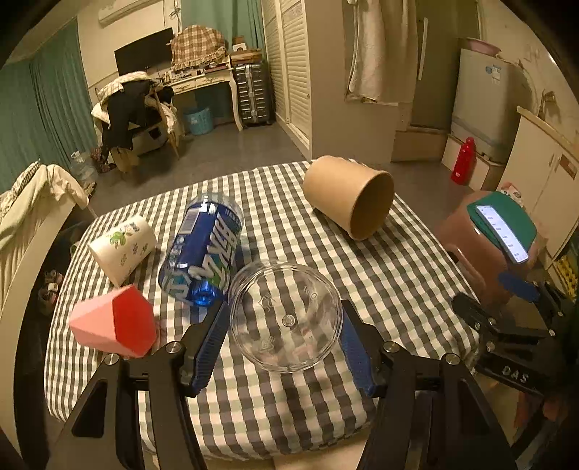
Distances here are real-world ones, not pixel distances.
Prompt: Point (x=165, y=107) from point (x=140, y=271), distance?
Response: I get 181 cm.

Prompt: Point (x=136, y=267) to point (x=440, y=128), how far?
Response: approx 204 cm

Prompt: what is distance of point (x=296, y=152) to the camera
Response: Point (x=296, y=152) sits about 161 cm away.

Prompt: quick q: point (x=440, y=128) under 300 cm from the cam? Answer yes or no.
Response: Yes

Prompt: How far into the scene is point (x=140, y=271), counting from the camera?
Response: Estimated at 25 cm.

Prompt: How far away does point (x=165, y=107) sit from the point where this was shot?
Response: Roughly 138 cm from the viewpoint.

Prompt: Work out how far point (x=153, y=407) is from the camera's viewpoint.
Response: 4 cm or so.

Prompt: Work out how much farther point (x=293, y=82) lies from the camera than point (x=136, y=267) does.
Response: Just about 109 cm.

